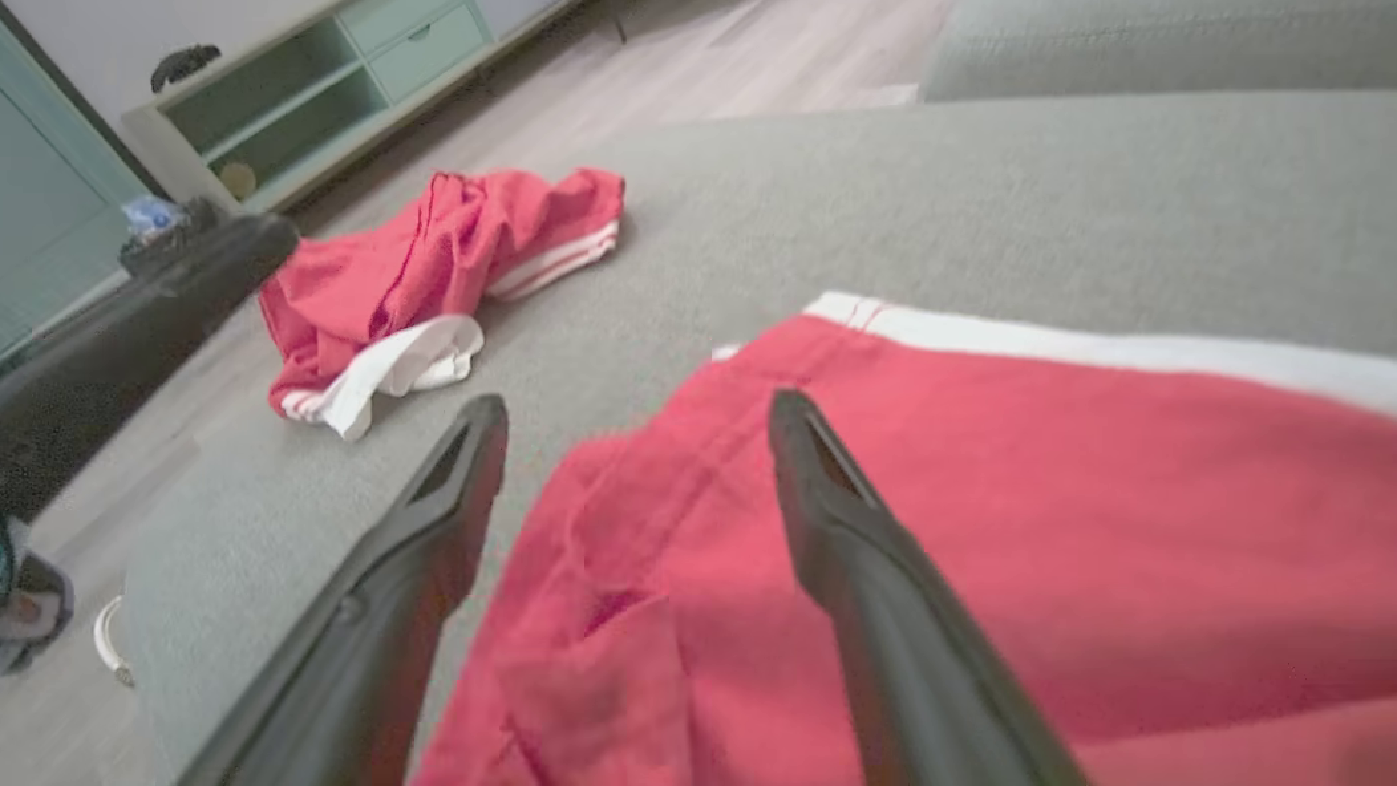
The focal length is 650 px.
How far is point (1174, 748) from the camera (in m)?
0.086
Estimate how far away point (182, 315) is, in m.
0.145
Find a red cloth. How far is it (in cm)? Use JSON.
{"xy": [499, 226], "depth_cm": 32.7}
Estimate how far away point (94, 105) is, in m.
1.785
